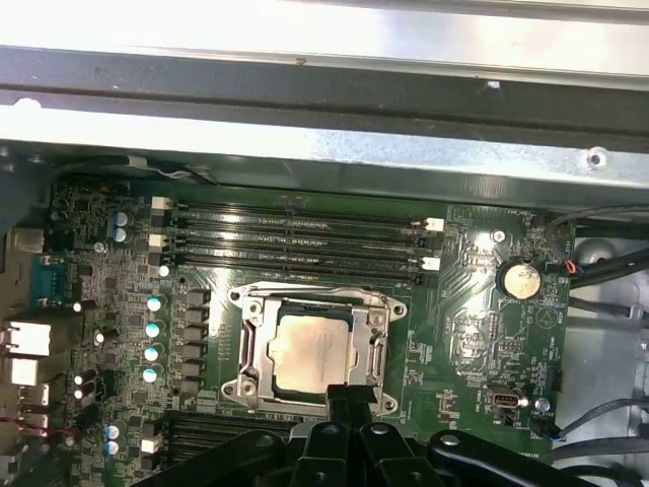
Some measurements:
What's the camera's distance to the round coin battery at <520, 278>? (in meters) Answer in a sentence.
It's roughly 0.225 m from the lens.
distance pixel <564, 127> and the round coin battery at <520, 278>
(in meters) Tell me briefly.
Somewhere around 0.164 m.
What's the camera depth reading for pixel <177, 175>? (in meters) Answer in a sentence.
It's roughly 0.216 m from the lens.
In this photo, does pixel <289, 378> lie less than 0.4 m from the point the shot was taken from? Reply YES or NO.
YES
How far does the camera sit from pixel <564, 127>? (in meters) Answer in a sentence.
Its depth is about 0.079 m.
